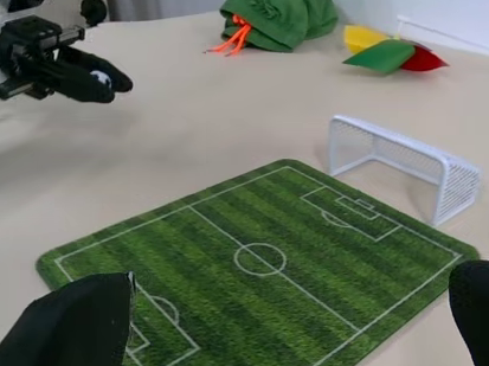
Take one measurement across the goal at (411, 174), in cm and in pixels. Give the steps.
True size ≈ 12.9 cm
Edge pixels: (329, 134), (471, 203)
Size in pixels = √((471 − 329)² + (203 − 134)²) = 158 px
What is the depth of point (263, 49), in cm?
74.5
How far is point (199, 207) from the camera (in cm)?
36.9
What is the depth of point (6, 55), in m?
0.404
